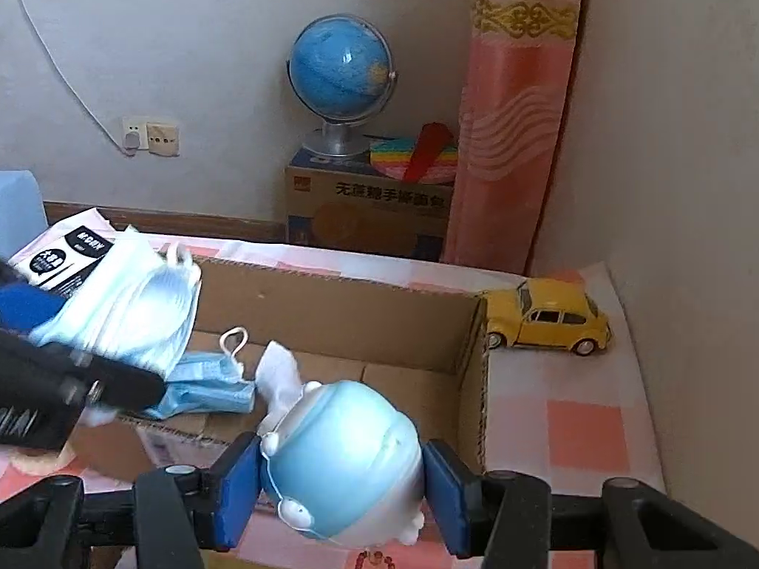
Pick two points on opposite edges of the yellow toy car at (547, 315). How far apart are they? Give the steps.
Actual size ≈ 5.0 cm
Endpoints: (545, 346), (551, 279)
Size in the image = sqrt((551 - 545)^2 + (346 - 279)^2) = 67 px
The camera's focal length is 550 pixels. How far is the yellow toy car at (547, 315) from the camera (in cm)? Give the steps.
Depth = focal length * actual size / size in the image = 550 * 5.0 / 67 = 41.0 cm
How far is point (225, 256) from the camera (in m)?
0.46
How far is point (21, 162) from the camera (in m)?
1.41
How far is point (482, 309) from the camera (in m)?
0.32
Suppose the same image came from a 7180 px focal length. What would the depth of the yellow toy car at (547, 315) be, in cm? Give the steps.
Depth = focal length * actual size / size in the image = 7180 * 5.0 / 67 = 535.8 cm
